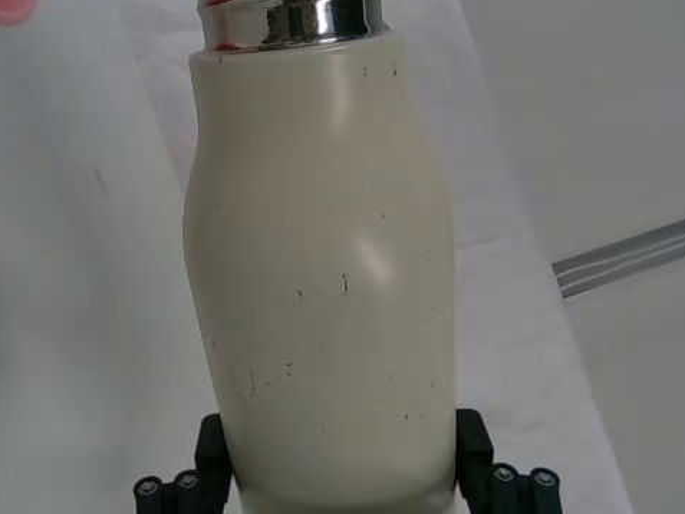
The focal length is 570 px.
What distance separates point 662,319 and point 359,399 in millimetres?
828

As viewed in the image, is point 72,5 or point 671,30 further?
point 671,30

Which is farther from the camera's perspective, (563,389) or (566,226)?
(566,226)

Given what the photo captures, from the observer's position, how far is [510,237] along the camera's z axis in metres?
0.57

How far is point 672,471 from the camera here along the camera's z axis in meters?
0.81

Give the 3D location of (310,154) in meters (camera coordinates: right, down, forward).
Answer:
(-0.006, -0.021, 0.113)

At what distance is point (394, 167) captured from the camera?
0.394ft

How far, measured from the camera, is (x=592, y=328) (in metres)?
0.82

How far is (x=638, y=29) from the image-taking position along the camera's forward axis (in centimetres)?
74.0

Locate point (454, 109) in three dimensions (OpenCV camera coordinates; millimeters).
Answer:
(110, -145, 559)

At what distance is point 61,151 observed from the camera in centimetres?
30.7

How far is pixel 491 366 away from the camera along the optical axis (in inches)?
22.61

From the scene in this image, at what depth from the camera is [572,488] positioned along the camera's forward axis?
1.923ft

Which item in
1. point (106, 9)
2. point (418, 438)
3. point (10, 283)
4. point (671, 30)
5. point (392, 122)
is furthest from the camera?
point (671, 30)

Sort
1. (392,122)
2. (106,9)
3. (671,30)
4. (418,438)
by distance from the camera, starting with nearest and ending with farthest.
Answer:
(392,122) < (418,438) < (106,9) < (671,30)

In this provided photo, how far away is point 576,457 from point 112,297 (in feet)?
1.61

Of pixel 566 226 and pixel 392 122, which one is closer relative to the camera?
pixel 392 122

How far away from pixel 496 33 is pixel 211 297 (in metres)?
0.71

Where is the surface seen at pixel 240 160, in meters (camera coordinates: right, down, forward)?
(-0.021, -0.020, 0.116)

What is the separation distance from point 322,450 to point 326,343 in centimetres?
3.0

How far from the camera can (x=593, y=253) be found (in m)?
0.82

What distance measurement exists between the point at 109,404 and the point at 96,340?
3.2cm

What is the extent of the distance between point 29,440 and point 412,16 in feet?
1.64
